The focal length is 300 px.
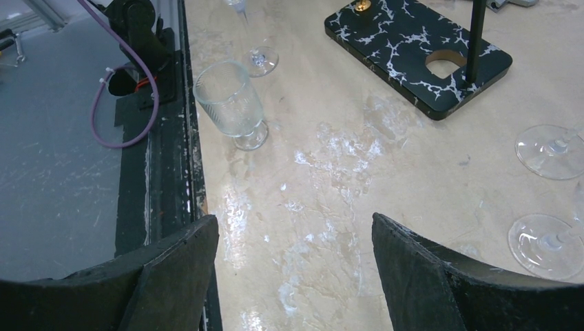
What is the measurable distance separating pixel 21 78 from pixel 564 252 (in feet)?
3.174

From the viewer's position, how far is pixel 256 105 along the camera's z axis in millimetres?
376

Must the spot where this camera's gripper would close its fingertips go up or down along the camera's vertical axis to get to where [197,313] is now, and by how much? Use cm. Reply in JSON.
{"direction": "down", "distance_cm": 3.0}

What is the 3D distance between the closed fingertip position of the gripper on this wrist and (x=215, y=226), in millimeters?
38

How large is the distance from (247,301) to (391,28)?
44.1 cm

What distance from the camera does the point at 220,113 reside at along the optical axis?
0.350 meters

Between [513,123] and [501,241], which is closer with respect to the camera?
[501,241]

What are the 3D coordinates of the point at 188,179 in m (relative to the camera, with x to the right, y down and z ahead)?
(-0.160, 0.015, 0.438)

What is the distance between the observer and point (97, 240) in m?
0.417

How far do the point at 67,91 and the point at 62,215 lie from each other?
279 millimetres

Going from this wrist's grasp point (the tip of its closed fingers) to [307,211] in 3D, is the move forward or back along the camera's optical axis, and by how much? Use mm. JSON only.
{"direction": "forward", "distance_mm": 229}

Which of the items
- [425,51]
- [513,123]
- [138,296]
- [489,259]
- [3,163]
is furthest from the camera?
[3,163]

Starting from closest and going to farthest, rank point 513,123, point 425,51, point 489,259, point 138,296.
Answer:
point 138,296 → point 489,259 → point 513,123 → point 425,51

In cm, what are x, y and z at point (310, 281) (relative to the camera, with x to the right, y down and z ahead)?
(1.4, 12.7, 33.9)

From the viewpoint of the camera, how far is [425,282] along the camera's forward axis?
0.085 m

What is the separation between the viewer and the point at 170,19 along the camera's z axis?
63.0cm

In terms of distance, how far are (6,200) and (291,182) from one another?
477mm

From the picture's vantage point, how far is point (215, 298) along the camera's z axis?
35.1cm

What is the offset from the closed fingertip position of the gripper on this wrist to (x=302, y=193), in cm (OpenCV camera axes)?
(0.8, 0.5, 24.1)

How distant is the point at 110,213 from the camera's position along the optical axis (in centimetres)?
43.3

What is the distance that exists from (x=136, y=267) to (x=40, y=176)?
56.9 cm

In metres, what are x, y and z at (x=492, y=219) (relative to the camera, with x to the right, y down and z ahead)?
(0.217, 0.056, 0.331)

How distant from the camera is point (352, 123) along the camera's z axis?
1.387 ft

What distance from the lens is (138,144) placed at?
0.484 m

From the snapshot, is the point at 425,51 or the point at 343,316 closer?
the point at 343,316

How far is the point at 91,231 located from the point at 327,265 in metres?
0.341

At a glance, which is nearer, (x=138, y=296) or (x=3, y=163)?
(x=138, y=296)
